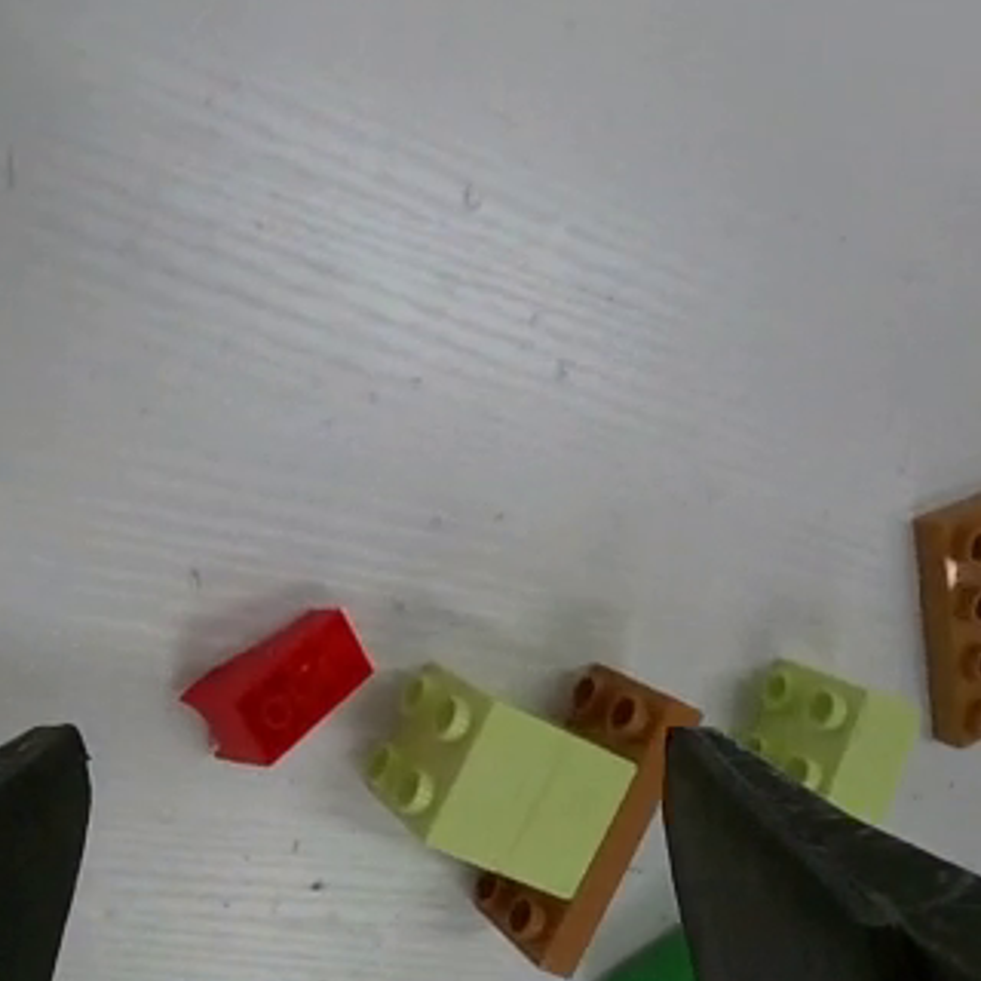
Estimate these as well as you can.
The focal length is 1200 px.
Q1. Left or right of the claw is the small green curved brick at (838, 734)? Format: JSON
A1. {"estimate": "right"}

Q2. How far is the orange-brown brick at (979, 541) from the end effector fingertips? In centimetres, please. Format: JSON
A2. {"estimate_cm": 21.5}

Q3. Is the pale green brick at (504, 789) to the gripper's left or to its right? Format: JSON
A3. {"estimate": "right"}

Q4. How far ahead of the fingertips is the small green curved brick at (838, 734), measured along the gripper's pointing direction? In centimetres, please. Format: JSON
A4. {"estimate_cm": 7.0}

Q5. What is the remaining forward travel for the fingers to reach the pale green brick at (504, 789)? In centimetres, please. Format: JSON
A5. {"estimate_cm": 4.2}

